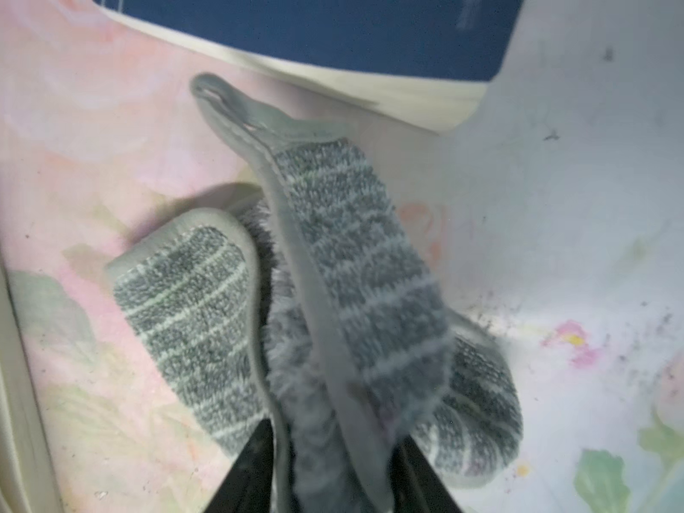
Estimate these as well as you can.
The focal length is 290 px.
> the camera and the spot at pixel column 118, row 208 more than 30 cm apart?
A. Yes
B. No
B
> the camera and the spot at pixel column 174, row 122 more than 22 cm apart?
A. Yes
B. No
B
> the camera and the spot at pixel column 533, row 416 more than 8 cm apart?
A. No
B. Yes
B
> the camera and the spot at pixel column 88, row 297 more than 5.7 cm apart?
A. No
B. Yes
B
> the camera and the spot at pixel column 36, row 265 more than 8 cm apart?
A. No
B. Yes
B
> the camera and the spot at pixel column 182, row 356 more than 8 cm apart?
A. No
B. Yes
B
